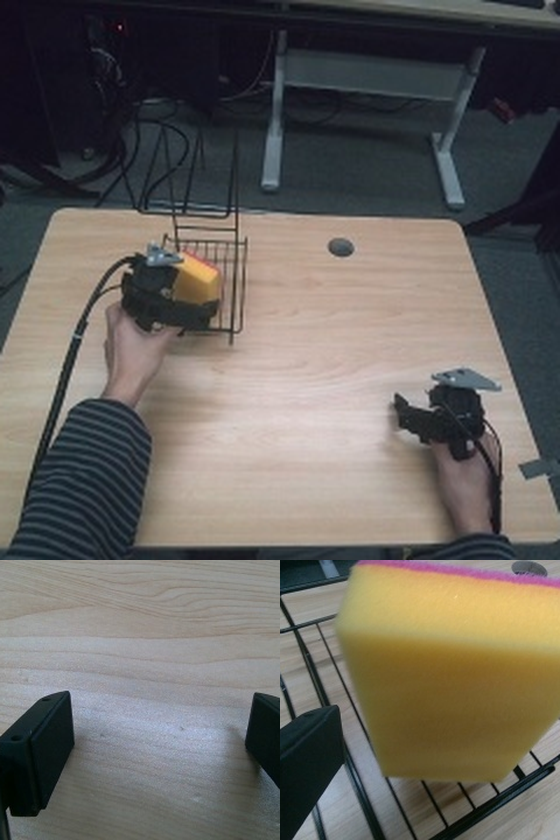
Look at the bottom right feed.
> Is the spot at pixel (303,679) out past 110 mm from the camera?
yes
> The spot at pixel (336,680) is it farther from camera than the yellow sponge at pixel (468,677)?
yes
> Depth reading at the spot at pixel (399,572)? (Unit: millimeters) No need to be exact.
69
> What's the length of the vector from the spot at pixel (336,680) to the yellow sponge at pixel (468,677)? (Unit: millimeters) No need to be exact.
182
